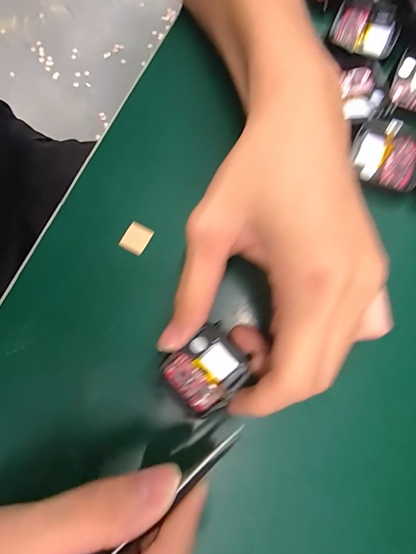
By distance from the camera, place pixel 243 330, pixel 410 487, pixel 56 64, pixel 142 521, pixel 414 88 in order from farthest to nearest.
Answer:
pixel 56 64 > pixel 410 487 > pixel 414 88 > pixel 243 330 > pixel 142 521

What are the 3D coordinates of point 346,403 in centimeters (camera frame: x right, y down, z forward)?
(12.5, 11.4, 28.3)

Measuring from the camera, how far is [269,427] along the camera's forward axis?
11.49 inches

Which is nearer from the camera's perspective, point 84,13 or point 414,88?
point 414,88

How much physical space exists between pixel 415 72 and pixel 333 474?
30.7 cm

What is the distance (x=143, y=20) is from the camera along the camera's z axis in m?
1.148

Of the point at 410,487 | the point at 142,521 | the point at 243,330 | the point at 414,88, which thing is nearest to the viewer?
the point at 142,521

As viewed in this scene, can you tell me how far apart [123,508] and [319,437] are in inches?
8.56

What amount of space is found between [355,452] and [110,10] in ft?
4.975

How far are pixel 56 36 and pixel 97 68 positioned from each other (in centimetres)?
22.0

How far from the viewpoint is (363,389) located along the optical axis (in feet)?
0.918

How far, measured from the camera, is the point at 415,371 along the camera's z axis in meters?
0.262

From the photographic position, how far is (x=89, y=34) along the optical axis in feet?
3.751

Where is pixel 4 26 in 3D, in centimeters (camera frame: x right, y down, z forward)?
(-74.9, -92.2, 115.4)

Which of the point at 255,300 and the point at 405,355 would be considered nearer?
the point at 255,300

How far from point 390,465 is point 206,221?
26.3 centimetres

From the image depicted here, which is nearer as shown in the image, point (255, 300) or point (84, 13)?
point (255, 300)

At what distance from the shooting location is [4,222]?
0.361 meters

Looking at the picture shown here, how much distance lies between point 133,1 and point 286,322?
4.959 ft

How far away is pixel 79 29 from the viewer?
115.9cm

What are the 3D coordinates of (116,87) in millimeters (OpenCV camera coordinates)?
(-329, -681, 1125)

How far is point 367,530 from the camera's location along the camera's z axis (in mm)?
244

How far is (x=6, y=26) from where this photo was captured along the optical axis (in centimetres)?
115.4
